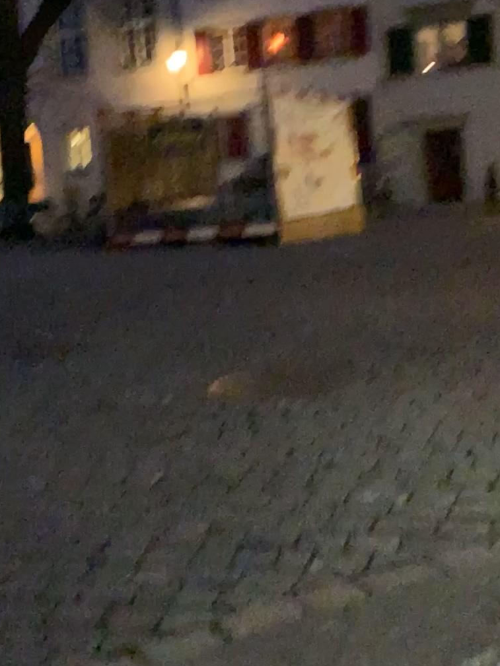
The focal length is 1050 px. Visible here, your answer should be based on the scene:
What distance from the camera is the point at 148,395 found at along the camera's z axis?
4723 mm

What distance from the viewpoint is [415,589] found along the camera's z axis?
2.81m

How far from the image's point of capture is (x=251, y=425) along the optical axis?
4.40m

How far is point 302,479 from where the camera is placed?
3751mm

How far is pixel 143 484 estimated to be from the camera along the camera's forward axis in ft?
12.3

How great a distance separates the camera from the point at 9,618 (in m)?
2.84

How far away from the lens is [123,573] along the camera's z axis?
3082mm

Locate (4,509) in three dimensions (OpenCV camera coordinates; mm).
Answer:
(-829, 595, 3598)

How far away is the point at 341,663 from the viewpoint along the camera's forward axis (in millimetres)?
2428

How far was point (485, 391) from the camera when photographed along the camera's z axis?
182 inches
